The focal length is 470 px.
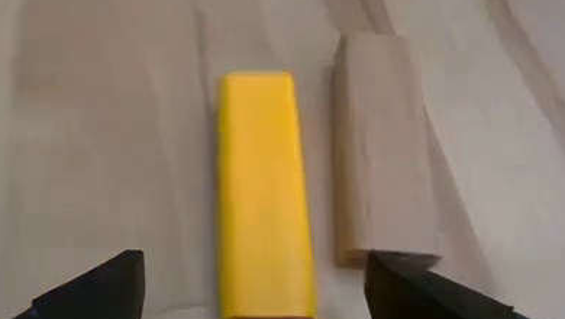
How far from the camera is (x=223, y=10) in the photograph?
181 mm

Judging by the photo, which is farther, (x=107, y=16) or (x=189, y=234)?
(x=107, y=16)

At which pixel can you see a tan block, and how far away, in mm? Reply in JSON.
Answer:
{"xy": [384, 148], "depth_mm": 139}

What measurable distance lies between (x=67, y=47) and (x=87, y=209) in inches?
2.64

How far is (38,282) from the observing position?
0.402ft

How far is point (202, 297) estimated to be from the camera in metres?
0.13

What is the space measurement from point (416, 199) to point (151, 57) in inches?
3.99

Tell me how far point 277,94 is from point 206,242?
0.05 m

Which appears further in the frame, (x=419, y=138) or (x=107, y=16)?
(x=107, y=16)

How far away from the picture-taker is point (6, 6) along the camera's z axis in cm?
17.3

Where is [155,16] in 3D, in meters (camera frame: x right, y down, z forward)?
(-0.048, -0.054, 0.176)

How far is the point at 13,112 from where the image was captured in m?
0.15

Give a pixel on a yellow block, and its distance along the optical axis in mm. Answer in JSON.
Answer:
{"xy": [265, 218], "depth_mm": 124}

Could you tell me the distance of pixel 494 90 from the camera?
172mm

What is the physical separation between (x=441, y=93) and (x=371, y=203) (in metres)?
0.06

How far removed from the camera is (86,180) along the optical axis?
14.0cm

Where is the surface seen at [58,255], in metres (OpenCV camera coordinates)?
(-0.065, 0.028, 0.127)

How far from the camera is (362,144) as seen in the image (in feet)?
0.46

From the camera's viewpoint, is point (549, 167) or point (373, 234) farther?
point (549, 167)
